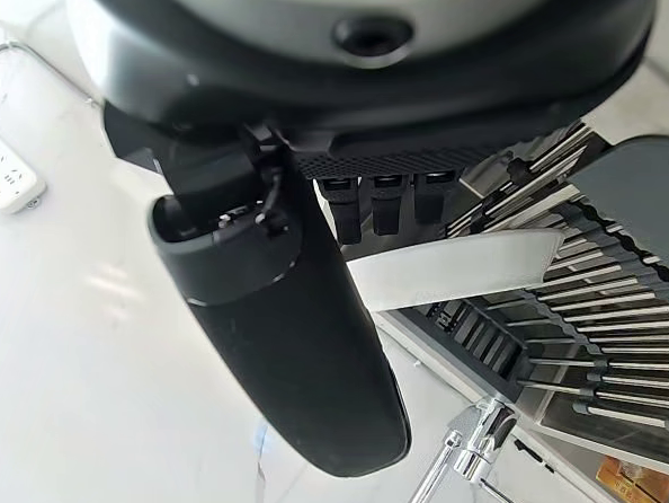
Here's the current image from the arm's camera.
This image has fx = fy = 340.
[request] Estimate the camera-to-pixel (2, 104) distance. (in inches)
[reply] 20.1 inches
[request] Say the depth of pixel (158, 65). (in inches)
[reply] 1.7 inches
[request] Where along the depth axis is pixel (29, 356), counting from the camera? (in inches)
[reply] 17.1 inches
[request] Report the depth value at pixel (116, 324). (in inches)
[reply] 18.1 inches
